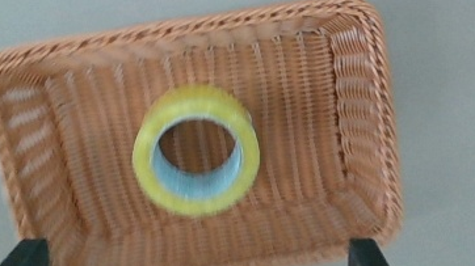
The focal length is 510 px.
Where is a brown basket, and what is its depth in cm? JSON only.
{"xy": [66, 101], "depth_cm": 47.9}
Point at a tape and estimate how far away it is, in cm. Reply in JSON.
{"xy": [177, 190], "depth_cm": 46.3}
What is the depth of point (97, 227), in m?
0.509
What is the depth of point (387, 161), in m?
0.455
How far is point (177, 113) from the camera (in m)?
0.447
